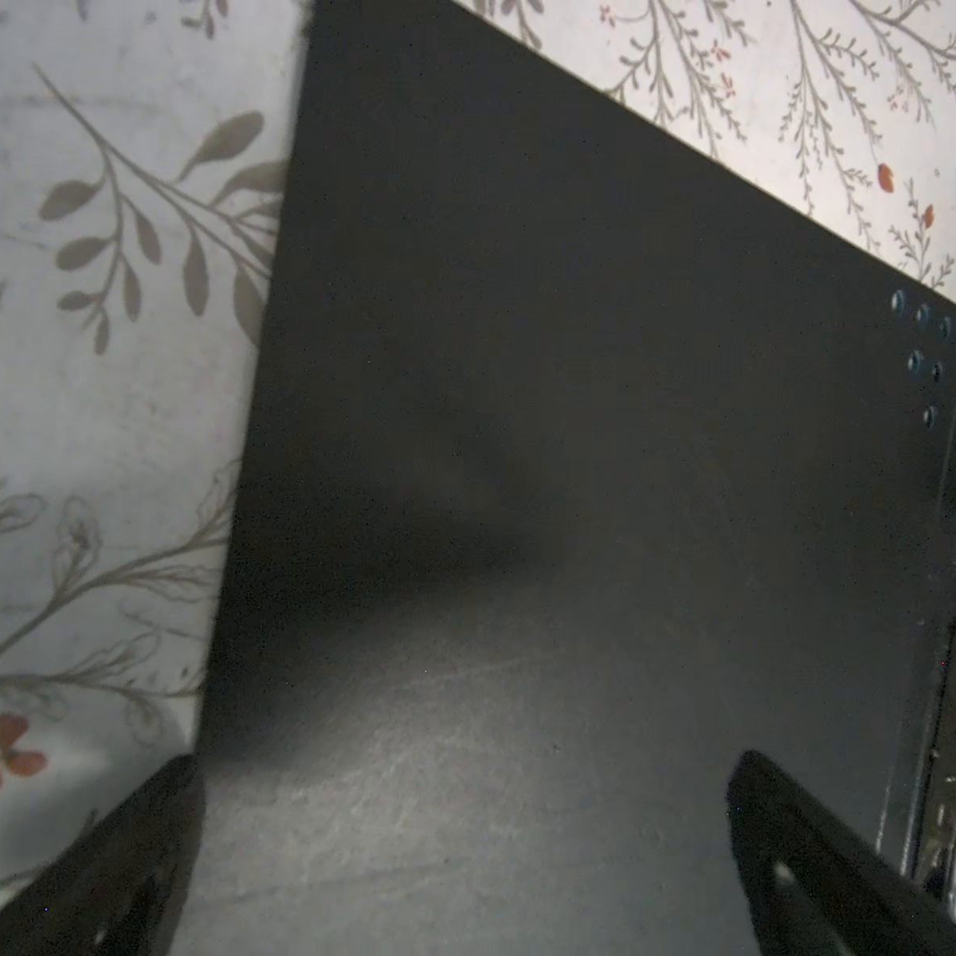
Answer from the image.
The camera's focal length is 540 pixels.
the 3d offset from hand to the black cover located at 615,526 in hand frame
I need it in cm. Right: 3.9 centimetres; up: 1.7 centimetres; forward: 5.4 centimetres.
